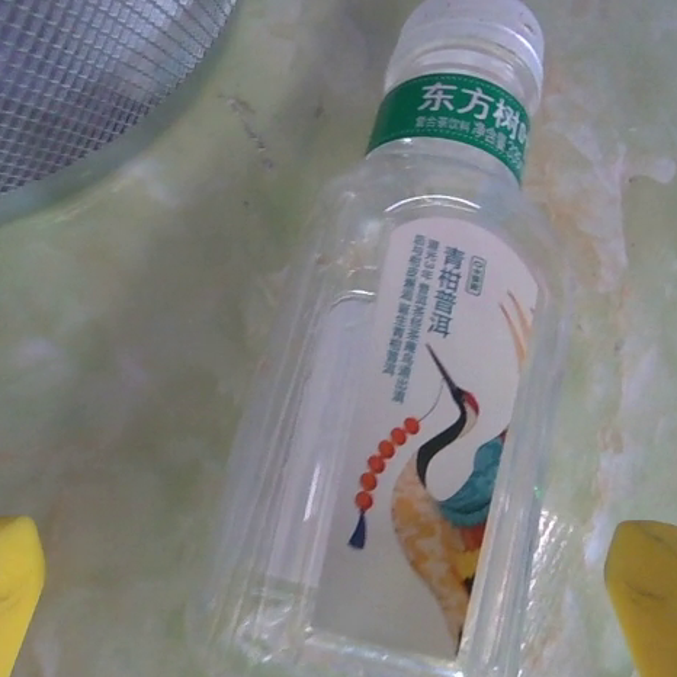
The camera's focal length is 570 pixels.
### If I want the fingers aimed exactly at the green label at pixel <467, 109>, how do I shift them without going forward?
right 31 millimetres, up 54 millimetres

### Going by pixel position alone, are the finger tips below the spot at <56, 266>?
yes

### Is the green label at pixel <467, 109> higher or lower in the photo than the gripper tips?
higher

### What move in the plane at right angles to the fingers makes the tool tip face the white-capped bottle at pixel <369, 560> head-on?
right 8 millimetres, down 4 millimetres

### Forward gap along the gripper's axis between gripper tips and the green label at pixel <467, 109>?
about 68 millimetres

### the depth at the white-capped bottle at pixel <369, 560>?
about 92 millimetres

